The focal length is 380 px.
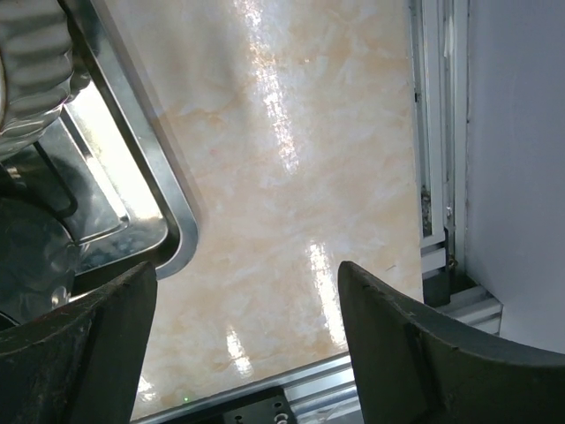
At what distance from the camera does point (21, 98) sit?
0.132 meters

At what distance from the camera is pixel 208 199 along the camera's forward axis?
0.251m

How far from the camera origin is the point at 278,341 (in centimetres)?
33.5

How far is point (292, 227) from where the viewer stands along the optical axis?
0.277 metres

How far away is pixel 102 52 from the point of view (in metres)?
0.187

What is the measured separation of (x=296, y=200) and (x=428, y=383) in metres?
0.195

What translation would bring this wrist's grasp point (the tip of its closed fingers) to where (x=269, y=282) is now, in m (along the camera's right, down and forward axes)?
(0.003, 0.033, 0.150)

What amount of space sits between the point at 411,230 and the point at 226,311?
15.9 centimetres

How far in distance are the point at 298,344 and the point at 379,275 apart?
0.313 feet

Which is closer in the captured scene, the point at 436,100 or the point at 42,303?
the point at 42,303

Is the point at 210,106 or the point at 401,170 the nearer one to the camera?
the point at 210,106

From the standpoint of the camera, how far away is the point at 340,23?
0.214 meters

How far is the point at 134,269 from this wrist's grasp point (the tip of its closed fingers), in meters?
0.043

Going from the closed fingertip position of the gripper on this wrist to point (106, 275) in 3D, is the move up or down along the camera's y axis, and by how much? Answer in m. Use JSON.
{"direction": "down", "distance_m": 0.022}

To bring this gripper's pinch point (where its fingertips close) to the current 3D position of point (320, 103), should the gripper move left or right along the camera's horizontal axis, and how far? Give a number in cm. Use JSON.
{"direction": "right", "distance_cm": 3.6}

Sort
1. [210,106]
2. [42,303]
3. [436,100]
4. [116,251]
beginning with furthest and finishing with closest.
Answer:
1. [436,100]
2. [116,251]
3. [210,106]
4. [42,303]

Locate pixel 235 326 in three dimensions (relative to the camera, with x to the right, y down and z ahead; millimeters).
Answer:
(-40, 95, 314)

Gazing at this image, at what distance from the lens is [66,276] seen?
20.9 centimetres

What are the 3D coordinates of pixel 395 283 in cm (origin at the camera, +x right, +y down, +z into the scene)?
(9.5, 6.0, 32.9)

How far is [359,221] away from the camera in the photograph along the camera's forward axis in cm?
28.7

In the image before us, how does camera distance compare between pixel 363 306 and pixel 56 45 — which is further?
pixel 56 45

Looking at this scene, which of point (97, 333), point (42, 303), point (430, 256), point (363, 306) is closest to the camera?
point (97, 333)

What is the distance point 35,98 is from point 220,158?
113mm

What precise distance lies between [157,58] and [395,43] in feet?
0.449

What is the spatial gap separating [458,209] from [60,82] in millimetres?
336

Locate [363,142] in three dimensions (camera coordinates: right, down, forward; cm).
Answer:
(5.3, -4.5, 25.5)

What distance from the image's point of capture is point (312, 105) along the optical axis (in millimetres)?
235
